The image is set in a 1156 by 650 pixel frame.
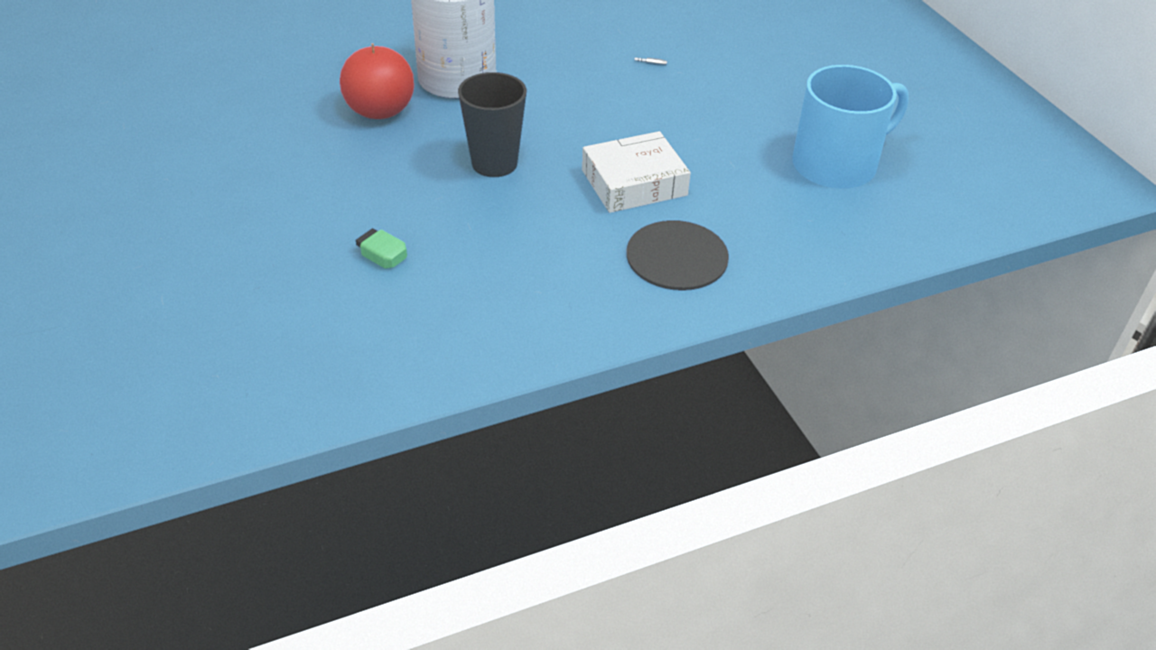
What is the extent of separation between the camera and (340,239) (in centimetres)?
102.0

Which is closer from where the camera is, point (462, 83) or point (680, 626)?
point (680, 626)

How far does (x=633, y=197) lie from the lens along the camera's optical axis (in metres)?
1.05

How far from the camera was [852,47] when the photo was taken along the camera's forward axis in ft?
4.23

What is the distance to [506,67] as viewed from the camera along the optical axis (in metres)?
1.24

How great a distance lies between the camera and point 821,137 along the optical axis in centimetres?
106.6

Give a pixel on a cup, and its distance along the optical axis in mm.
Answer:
[493, 125], 1041 mm

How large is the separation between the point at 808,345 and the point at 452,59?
0.94 meters

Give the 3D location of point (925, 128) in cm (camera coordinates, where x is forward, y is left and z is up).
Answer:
(117.4, -36.8, 20.8)

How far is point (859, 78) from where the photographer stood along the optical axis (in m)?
1.10

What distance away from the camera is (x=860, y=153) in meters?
1.07

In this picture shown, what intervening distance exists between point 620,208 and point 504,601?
696mm

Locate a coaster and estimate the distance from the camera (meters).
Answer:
(677,255), 1.011 meters

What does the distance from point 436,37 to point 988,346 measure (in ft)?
2.62

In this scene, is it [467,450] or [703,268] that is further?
[467,450]

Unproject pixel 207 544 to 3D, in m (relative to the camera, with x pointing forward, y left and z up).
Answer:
(1.769, 0.591, -0.351)

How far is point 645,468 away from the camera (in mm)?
1902

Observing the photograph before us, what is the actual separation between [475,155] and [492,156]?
0.75 inches

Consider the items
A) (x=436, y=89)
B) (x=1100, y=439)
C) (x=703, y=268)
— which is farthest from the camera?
(x=436, y=89)
